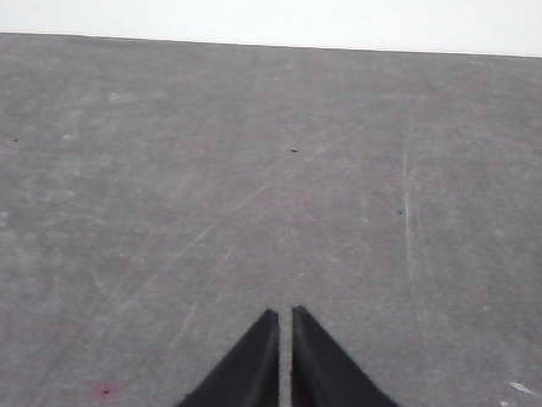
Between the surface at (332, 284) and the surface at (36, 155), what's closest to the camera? the surface at (332, 284)
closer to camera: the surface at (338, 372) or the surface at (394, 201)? the surface at (338, 372)
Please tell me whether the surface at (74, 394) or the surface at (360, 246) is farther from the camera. the surface at (360, 246)
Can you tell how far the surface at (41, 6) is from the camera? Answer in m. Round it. 0.68m
